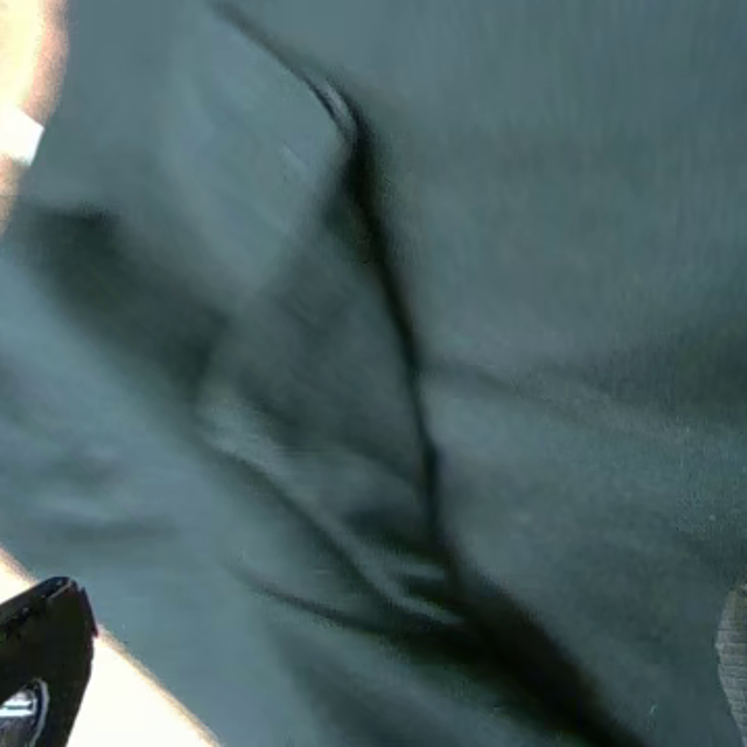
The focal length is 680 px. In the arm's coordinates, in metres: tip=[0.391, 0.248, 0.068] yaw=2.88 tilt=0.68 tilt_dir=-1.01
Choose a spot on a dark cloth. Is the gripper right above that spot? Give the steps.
Dark cloth: at (519, 312)
Spot straight below the gripper: (570, 521)
Gap right in the image ≈ -0.013 m
Gap up in the image ≈ 0.050 m
Image right, in the arm's axes = (cos(yaw), sin(yaw)) = (cos(2.88), sin(2.88)) = (-0.966, 0.259)
Image up, in the arm's axes = (-sin(yaw), cos(yaw)) = (-0.259, -0.966)
Move = gap right × image right + gap up × image up = -0.013 × (-0.966, 0.259) + 0.050 × (-0.259, -0.966) = (0.000, -0.052) m
Goal = tip + move = (0.391, 0.248) + (0.000, -0.052) = (0.391, 0.196) m
Distance to move = √(0.000² + (-0.052)²) = 0.052 m
Lined up (within 0.02 m)? 0.052 ≥ 0.02, so no
